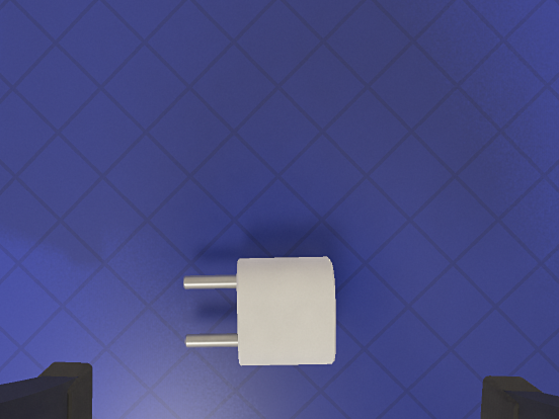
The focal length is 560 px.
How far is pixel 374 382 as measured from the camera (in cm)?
19.4

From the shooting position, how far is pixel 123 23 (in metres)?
0.185

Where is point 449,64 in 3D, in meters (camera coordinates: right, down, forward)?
(0.056, -0.048, 0.190)

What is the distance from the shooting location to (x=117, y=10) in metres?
0.185

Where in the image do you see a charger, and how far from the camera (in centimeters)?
[276, 311], 16.6 centimeters

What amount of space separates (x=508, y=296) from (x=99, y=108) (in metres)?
0.152

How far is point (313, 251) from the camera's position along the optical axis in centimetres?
19.1

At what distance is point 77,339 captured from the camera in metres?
0.190

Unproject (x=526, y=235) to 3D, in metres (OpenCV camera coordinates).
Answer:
(0.083, 0.009, 0.194)

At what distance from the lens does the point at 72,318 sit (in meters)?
0.189

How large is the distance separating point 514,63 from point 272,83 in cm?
8.0

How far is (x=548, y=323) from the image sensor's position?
0.195 meters

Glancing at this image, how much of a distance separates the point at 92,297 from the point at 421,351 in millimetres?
115

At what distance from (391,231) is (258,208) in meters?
0.046

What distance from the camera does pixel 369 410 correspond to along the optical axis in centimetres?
19.5
